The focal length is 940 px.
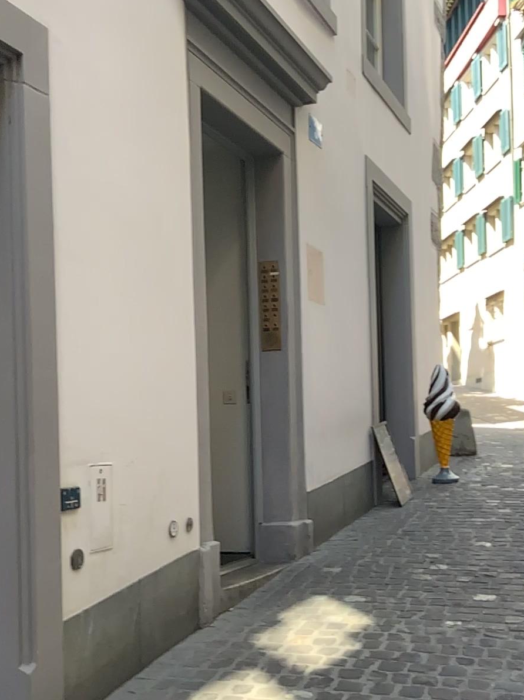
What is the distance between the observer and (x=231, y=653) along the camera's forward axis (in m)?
3.57

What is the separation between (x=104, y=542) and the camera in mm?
3334

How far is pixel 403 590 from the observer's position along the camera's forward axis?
435cm

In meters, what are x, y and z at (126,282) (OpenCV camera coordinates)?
(-0.51, -0.25, 3.59)

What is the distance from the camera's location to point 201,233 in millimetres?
4403

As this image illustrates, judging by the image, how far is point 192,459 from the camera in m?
4.14

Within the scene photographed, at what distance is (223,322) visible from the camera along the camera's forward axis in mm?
4968

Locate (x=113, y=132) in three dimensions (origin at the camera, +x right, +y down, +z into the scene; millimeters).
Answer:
(-548, -799, 3573)

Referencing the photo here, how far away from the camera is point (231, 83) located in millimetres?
4776

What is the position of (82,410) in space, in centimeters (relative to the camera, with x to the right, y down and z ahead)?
(-61, 21, 324)

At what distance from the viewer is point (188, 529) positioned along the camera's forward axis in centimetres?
405

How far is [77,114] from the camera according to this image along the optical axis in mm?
3350
